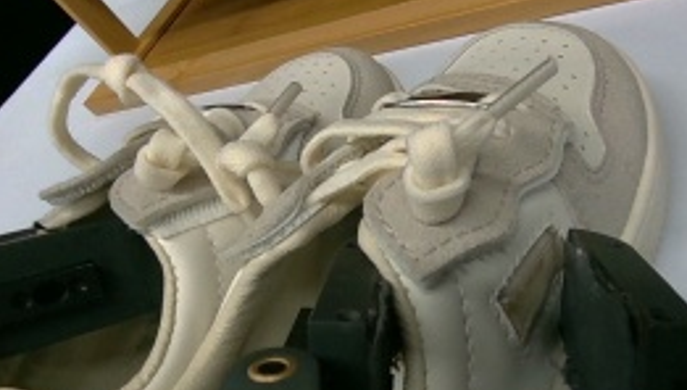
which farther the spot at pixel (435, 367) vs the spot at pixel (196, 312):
spot at pixel (196, 312)
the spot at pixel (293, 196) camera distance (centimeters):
11.5
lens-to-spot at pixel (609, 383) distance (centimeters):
7.1
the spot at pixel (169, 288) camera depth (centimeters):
11.9
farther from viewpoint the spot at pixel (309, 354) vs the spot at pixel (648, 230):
spot at pixel (648, 230)
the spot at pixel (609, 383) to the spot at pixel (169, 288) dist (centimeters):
8.5
